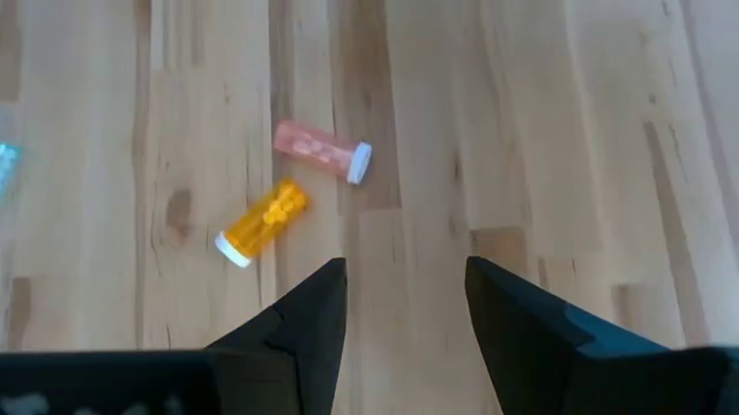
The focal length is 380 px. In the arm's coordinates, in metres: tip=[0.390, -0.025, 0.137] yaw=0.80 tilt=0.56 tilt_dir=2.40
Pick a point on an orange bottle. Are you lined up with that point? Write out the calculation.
Orange bottle: at (265, 221)
Spot straight below the gripper: (397, 280)
Error right in the image ≈ -0.086 m
Error up in the image ≈ 0.037 m
Image right, in the arm's axes = (cos(yaw), sin(yaw)) = (cos(0.80), sin(0.80)) = (0.697, 0.717)
Image up, in the arm's axes = (-sin(yaw), cos(yaw)) = (-0.717, 0.697)
Move = error right · image right + error up · image up = -0.086 · (0.697, 0.717) + 0.037 · (-0.717, 0.697) = (-0.086, -0.036) m
New position = tip + move = (0.390, -0.025) + (-0.086, -0.036) = (0.304, -0.061) m
Distance to move = √((-0.086)² + (-0.036)²) = 0.093 m
Lined up (within 0.02 m)? 0.093 ≥ 0.02, so no
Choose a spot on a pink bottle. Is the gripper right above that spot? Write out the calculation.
Pink bottle: at (321, 149)
Spot straight below the gripper: (397, 280)
Error right in the image ≈ -0.051 m
Error up in the image ≈ 0.087 m
Image right, in the arm's axes = (cos(yaw), sin(yaw)) = (cos(0.80), sin(0.80)) = (0.697, 0.717)
Image up, in the arm's axes = (-sin(yaw), cos(yaw)) = (-0.717, 0.697)
Move = error right · image right + error up · image up = -0.051 · (0.697, 0.717) + 0.087 · (-0.717, 0.697) = (-0.098, 0.024) m
New position = tip + move = (0.390, -0.025) + (-0.098, 0.024) = (0.292, -0.001) m
Distance to move = √((-0.098)² + 0.024²) = 0.101 m
Lined up (within 0.02 m)? 0.101 ≥ 0.02, so no
